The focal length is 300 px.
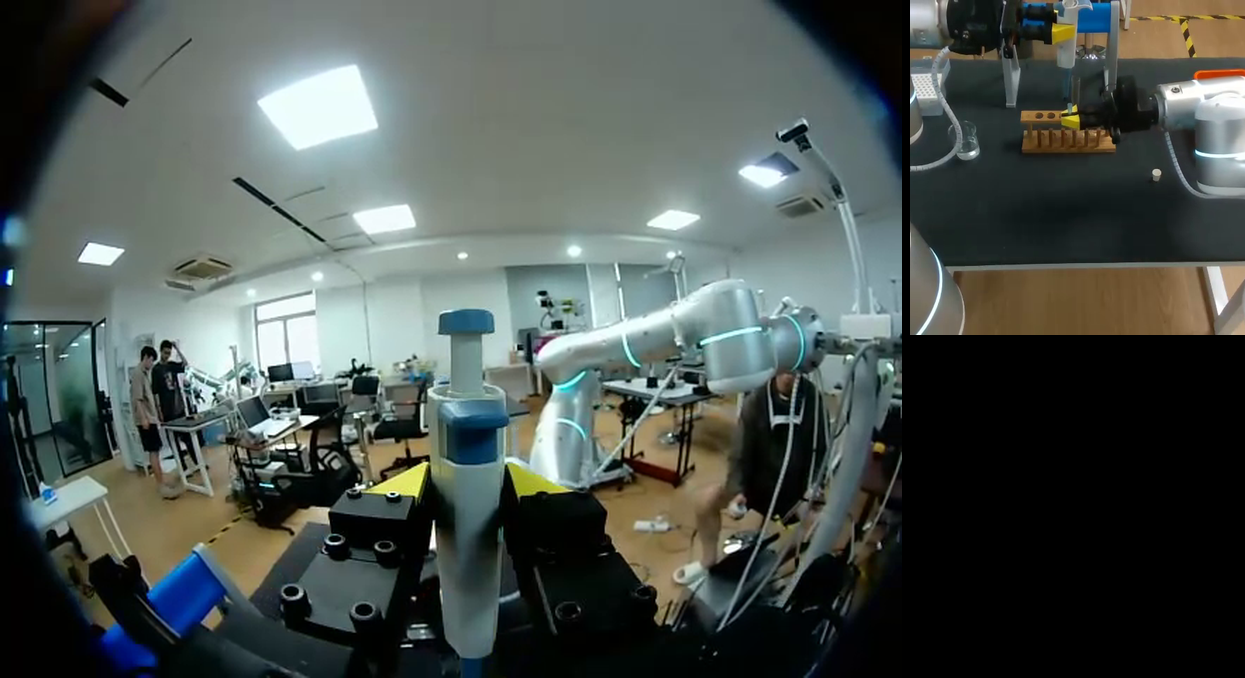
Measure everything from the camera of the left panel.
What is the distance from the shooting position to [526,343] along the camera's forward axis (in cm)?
532.5

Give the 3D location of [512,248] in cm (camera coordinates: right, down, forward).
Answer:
(71.3, -159.6, 436.6)

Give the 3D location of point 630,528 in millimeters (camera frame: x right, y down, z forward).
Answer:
(1042, 1107, 1446)

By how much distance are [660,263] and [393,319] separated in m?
5.70

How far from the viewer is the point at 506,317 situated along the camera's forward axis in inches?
213.49

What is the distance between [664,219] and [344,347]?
5596 mm

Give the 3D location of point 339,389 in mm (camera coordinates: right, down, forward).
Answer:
(-1972, 552, 4355)

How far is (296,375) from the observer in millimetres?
5214

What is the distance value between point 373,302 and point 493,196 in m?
3.22

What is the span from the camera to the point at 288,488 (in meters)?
1.35

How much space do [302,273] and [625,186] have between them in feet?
14.59

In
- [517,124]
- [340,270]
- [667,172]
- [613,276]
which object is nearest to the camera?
[517,124]

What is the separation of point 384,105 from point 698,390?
9.228 feet

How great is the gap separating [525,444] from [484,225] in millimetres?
2719

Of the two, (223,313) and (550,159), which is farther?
(223,313)

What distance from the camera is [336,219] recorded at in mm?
2746

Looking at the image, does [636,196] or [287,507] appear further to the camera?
[636,196]

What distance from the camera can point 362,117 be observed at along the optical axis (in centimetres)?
126.4

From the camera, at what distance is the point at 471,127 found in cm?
161.4

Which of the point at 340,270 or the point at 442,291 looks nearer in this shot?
the point at 340,270

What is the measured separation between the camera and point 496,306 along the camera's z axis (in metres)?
5.41

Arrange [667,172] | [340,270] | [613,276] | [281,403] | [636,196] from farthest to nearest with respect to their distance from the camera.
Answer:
1. [613,276]
2. [281,403]
3. [340,270]
4. [636,196]
5. [667,172]

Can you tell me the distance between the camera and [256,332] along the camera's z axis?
519.5 cm
